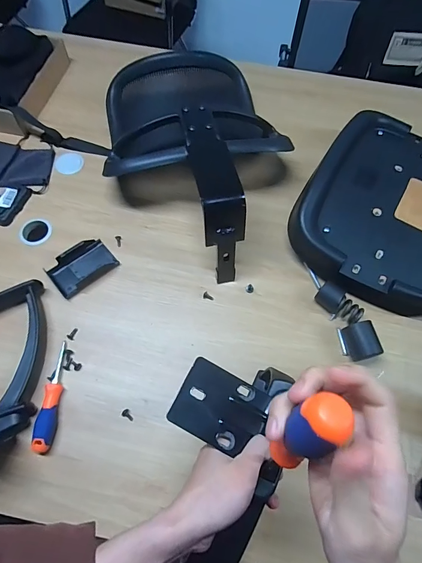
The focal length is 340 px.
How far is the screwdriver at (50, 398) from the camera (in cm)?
58.9
